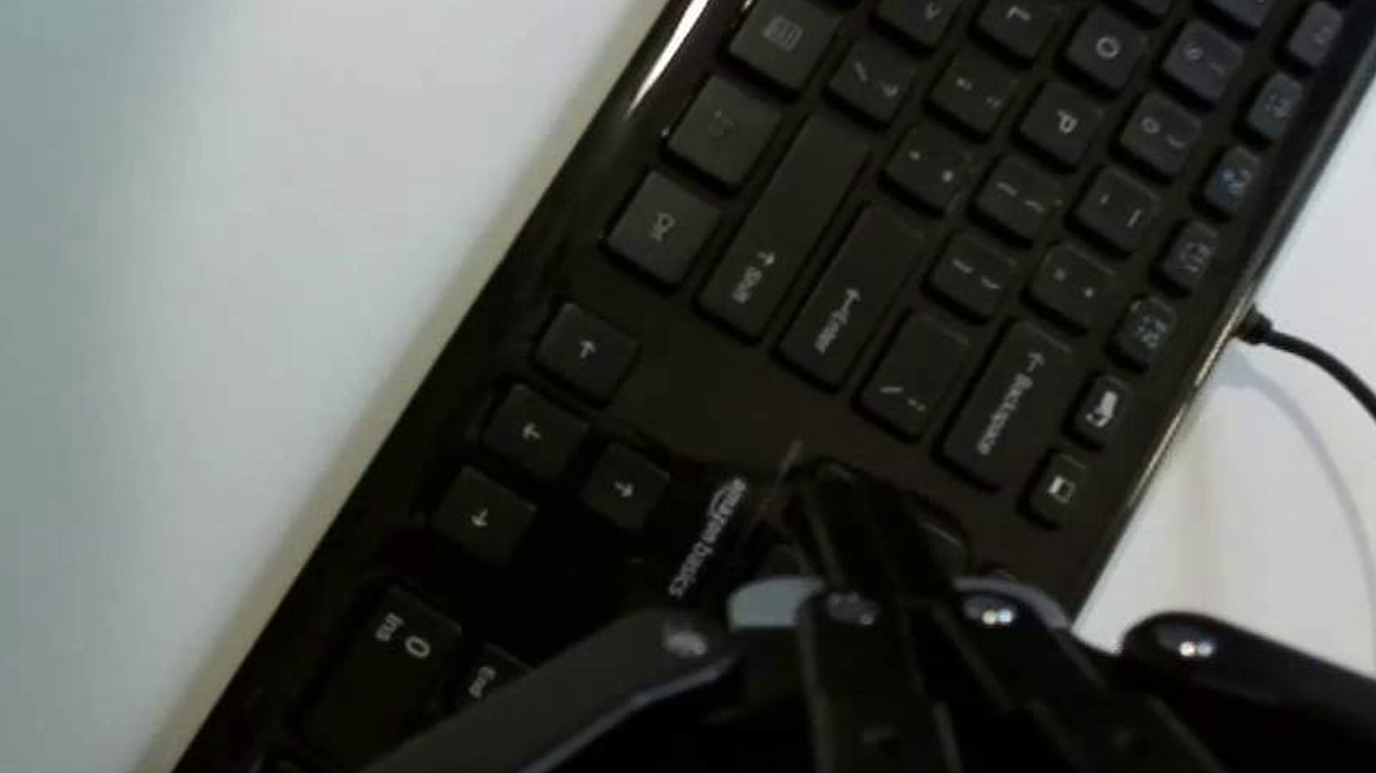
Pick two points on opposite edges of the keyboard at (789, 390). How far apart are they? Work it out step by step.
Real size ≈ 13.5 cm
Edges: (528, 223), (1090, 583)
Size in the image = sqrt((1090 - 528)^2 + (583 - 223)^2) = 667 px
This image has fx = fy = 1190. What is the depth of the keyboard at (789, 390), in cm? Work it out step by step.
Distance from the camera = focal length * real size / size in the image = 1190 * 13.5 / 667 = 24.1 cm
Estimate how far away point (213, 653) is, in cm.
23.6
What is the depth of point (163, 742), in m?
0.23
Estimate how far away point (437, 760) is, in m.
0.10
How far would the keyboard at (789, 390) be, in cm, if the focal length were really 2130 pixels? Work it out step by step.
Distance from the camera = focal length * real size / size in the image = 2130 * 13.5 / 667 = 43.1 cm
